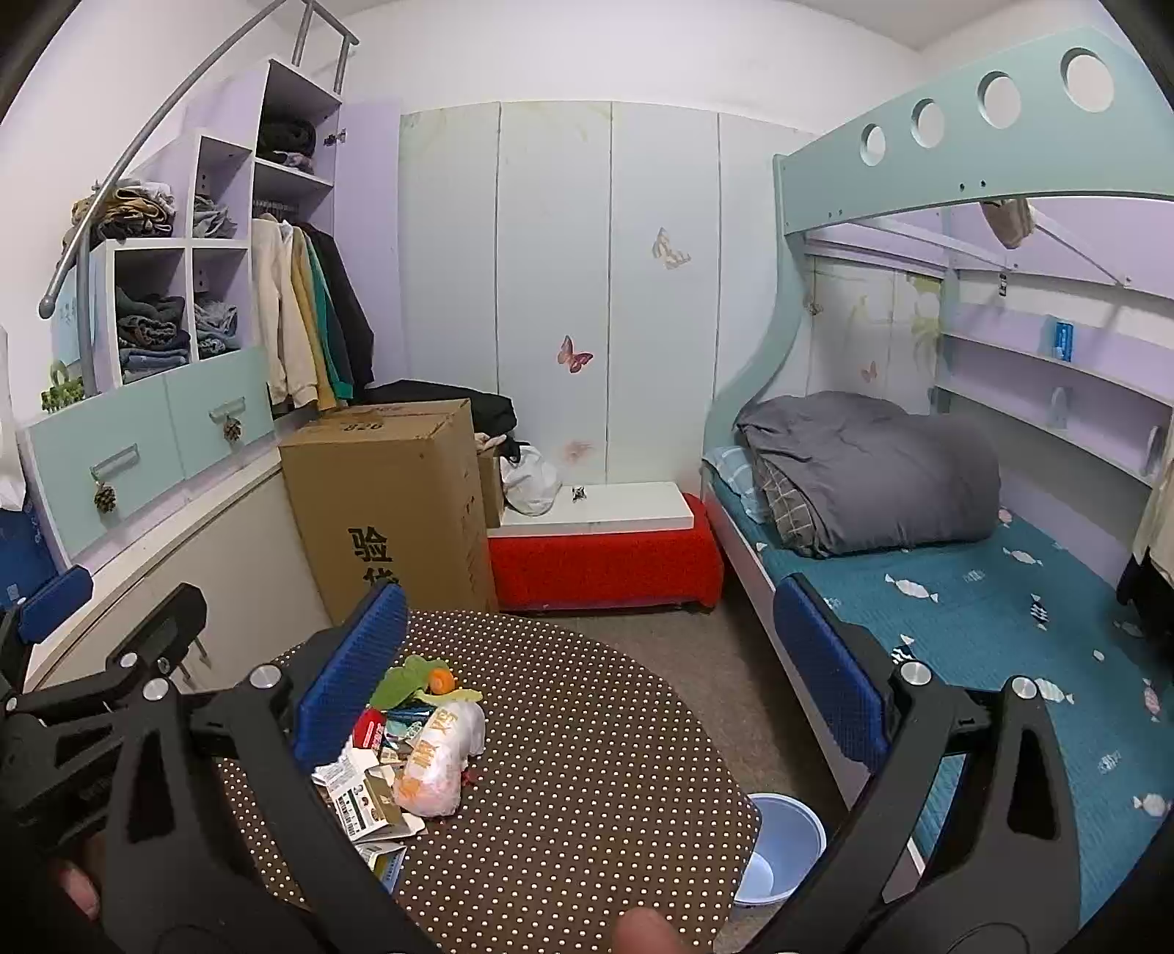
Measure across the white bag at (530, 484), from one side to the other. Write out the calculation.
Real span ~ 18.5 cm
Edges: (519, 462), (545, 511)
Span in the image = sqrt((545 - 519)**2 + (511 - 462)**2) = 55 px
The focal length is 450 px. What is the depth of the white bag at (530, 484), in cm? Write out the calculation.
Depth = focal length * real span / span in the image = 450 * 18.5 / 55 = 151.4 cm
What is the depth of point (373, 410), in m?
1.129
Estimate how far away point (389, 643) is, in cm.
9.5
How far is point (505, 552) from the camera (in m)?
1.390
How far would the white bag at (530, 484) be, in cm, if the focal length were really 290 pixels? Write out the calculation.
Depth = focal length * real span / span in the image = 290 * 18.5 / 55 = 97.5 cm
